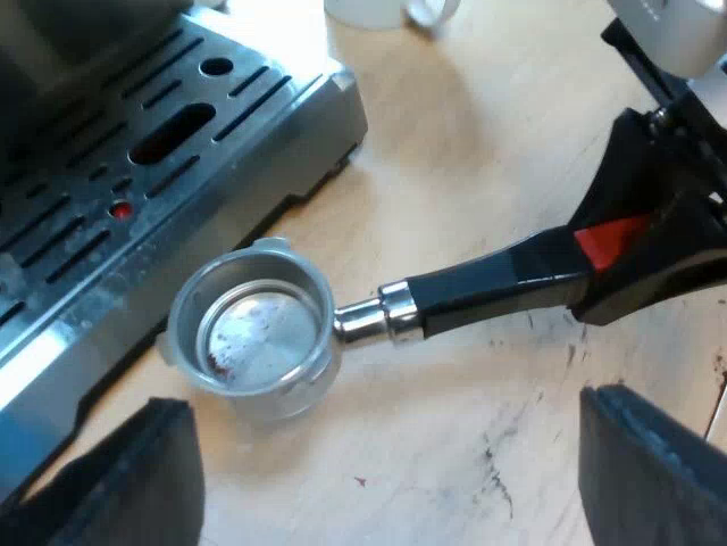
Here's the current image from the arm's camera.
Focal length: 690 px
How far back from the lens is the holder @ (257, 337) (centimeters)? 26.3
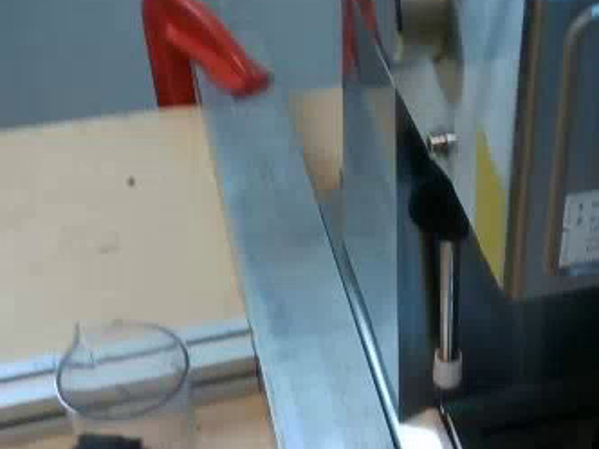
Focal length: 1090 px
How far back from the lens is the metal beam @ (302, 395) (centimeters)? 51.3
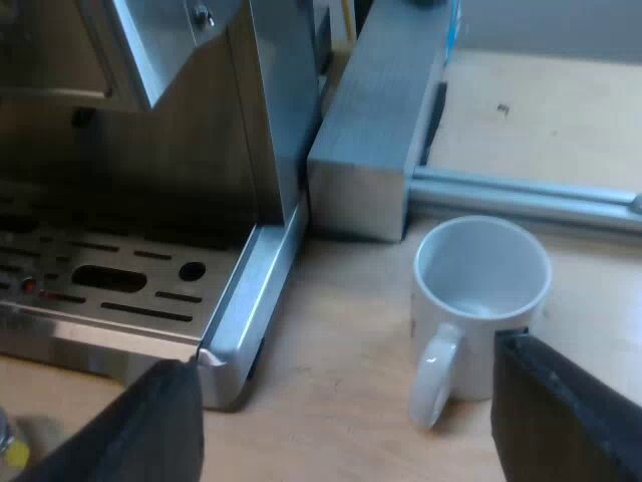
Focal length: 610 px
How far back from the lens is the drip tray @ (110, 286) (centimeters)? 43.7
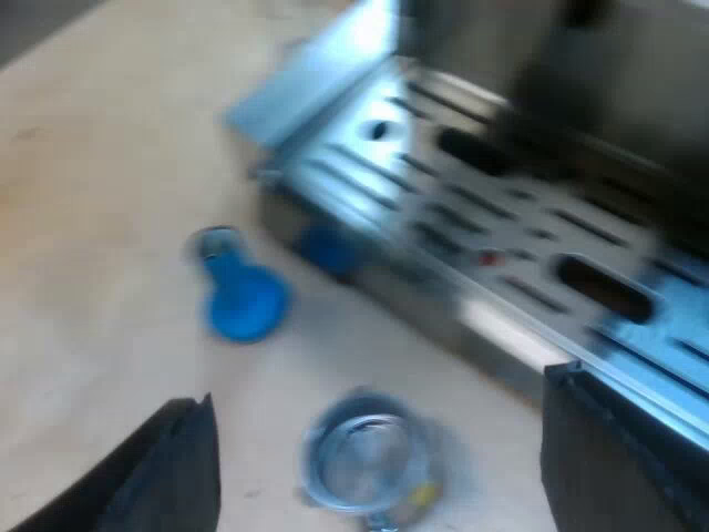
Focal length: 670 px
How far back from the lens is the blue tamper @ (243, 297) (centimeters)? 37.4
